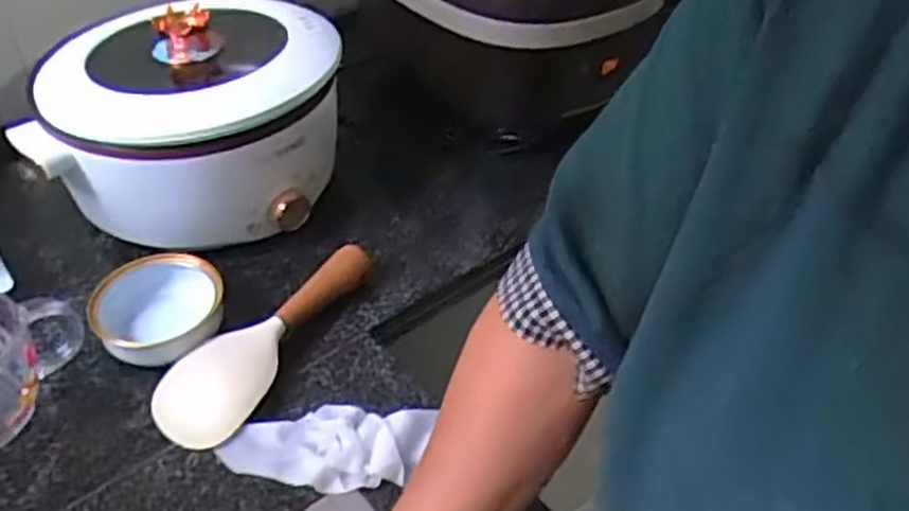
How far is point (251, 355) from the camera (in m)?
0.606
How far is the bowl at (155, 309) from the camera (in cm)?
62.1
